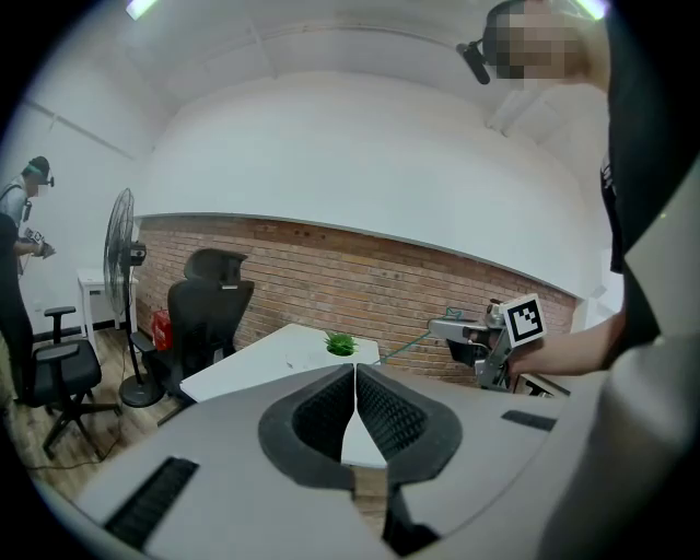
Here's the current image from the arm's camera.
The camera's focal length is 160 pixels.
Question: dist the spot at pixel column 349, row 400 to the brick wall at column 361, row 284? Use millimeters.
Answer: 988

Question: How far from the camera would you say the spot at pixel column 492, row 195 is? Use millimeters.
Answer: 924

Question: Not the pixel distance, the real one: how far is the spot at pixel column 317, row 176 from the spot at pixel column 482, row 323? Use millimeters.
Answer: 1121

